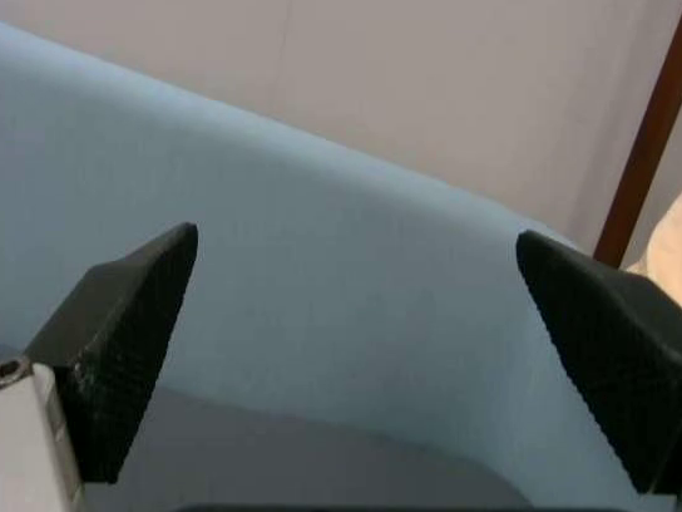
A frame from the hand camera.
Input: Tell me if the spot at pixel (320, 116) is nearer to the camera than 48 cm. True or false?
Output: false
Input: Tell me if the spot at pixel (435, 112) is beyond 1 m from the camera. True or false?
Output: false
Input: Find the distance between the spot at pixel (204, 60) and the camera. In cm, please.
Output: From the viewpoint of this photo, the spot at pixel (204, 60) is 72.0 cm away.
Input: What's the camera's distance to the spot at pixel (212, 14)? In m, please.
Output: The camera is separated from the spot at pixel (212, 14) by 0.706 m.
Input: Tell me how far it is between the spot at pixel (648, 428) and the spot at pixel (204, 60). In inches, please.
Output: The distance of the spot at pixel (648, 428) from the spot at pixel (204, 60) is about 30.1 in.
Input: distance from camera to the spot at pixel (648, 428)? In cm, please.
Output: The distance between the lens and the spot at pixel (648, 428) is 8.6 cm.
